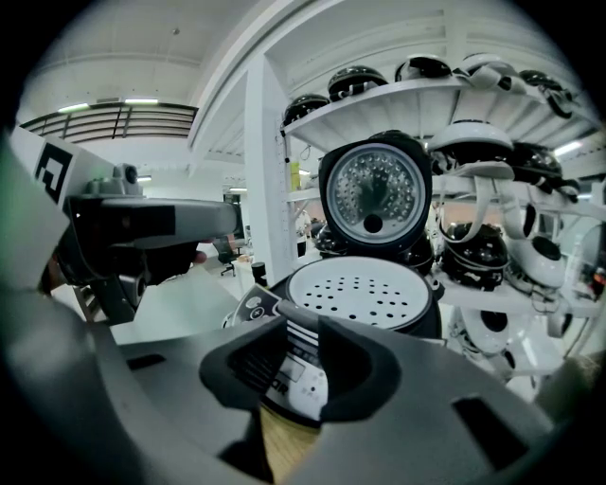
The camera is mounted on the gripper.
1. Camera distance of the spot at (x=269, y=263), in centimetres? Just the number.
89.0
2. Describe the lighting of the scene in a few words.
Bright indoor lighting, dark corners
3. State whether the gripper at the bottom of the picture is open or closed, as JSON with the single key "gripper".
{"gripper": "open"}
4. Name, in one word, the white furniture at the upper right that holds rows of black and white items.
Shelf
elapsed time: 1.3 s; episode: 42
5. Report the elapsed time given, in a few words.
1.3 s elapsed
